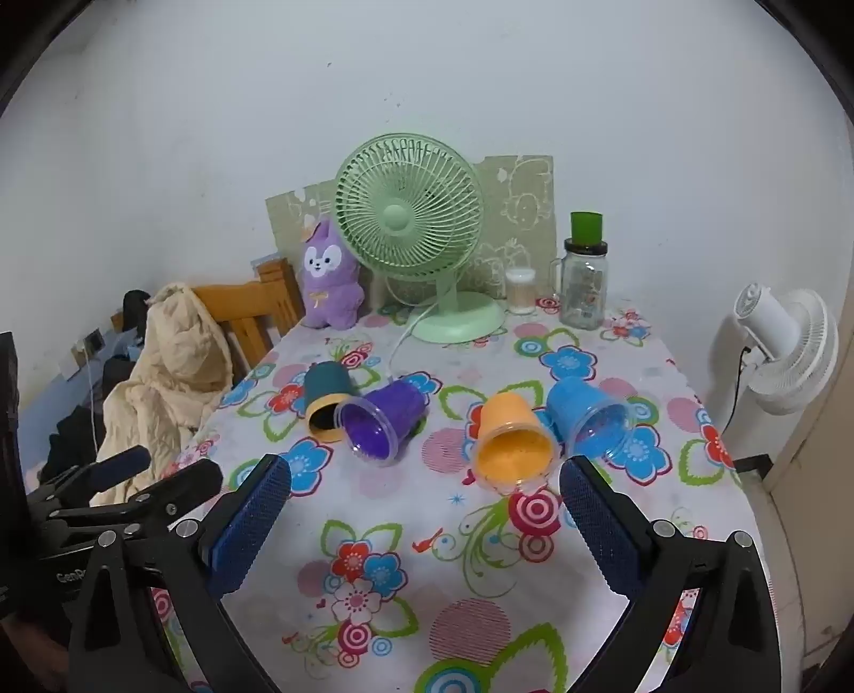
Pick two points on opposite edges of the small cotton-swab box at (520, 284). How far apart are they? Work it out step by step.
Actual span ≈ 8.5 cm
Endpoints: (520, 267), (520, 314)
Apparent span = 314 - 267 = 47 px
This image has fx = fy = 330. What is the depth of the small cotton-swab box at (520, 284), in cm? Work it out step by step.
Distance from the camera = focal length × actual span / apparent span = 330 × 8.5 / 47 = 59.7 cm
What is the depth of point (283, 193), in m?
0.60
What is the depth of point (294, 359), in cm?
56.1
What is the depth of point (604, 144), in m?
0.43
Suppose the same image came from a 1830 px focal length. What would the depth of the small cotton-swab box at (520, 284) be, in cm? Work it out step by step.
Distance from the camera = focal length × actual span / apparent span = 1830 × 8.5 / 47 = 331.0 cm
